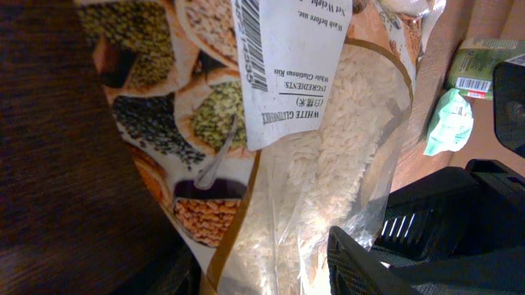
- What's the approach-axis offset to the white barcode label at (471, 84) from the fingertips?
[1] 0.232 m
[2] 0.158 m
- [1] 0.232 m
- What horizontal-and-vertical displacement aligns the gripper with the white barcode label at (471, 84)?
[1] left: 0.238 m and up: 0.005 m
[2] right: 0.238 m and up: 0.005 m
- [2] right: 0.238 m and up: 0.005 m
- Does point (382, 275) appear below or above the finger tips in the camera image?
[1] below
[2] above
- [1] below
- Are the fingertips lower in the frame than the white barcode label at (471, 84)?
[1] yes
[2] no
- [1] yes
